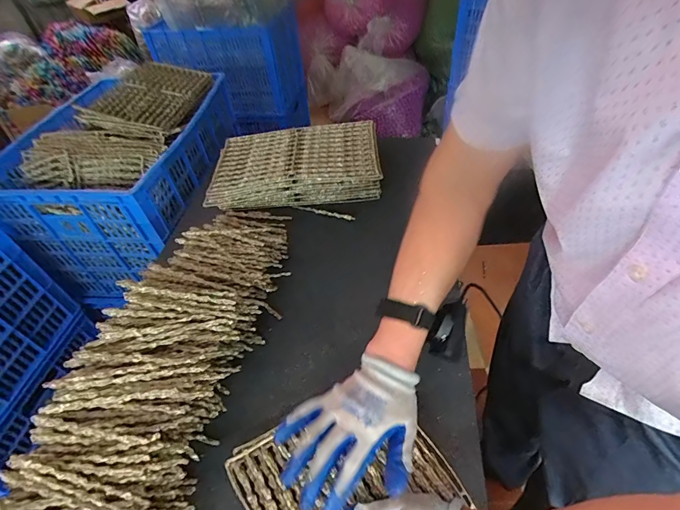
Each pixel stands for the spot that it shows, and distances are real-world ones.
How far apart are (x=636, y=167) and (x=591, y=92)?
0.057m

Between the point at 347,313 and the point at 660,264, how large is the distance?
0.450 m

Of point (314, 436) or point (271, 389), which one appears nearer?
point (314, 436)

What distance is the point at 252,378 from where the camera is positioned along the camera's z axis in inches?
21.70

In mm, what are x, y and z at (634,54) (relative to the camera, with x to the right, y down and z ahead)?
(151, -103, 184)

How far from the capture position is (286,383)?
0.548 m

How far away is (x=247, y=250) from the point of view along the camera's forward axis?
641 mm

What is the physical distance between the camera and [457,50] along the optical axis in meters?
1.681

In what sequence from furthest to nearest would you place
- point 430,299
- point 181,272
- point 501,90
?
point 181,272 → point 430,299 → point 501,90

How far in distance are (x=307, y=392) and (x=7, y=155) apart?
945 millimetres

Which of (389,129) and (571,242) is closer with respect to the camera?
(571,242)

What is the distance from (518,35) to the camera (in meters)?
0.262

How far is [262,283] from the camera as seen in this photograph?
1.993ft

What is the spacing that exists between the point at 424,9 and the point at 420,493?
278.9cm

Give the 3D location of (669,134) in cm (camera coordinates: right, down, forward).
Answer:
(15.9, -5.8, 17.3)

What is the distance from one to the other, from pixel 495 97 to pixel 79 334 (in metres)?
1.225

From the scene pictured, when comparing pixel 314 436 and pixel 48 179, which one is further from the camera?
pixel 48 179

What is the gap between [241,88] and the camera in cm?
167.8

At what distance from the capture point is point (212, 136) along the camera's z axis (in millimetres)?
1097

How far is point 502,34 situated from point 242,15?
145.9cm

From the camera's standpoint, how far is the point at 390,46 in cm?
215.7

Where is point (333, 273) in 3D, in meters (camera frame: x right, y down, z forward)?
(-0.013, 0.035, 0.675)

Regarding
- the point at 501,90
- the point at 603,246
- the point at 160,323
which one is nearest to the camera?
the point at 603,246
